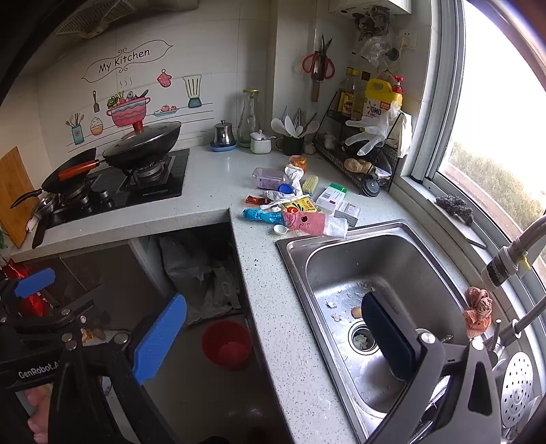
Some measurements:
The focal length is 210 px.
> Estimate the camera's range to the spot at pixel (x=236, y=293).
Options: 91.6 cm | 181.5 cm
91.6 cm
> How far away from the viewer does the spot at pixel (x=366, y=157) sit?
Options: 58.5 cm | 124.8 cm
58.5 cm
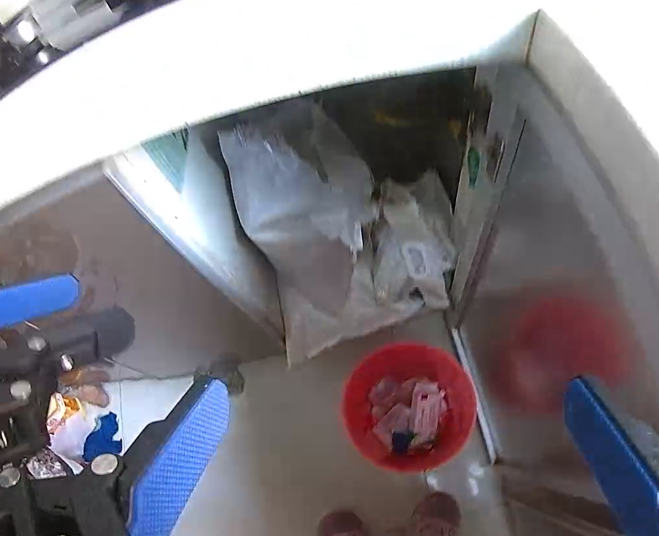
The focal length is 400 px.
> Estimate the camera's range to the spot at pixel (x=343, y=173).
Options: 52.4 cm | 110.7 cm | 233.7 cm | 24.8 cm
52.4 cm
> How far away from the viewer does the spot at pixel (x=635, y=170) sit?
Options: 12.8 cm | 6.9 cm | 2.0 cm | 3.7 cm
12.8 cm
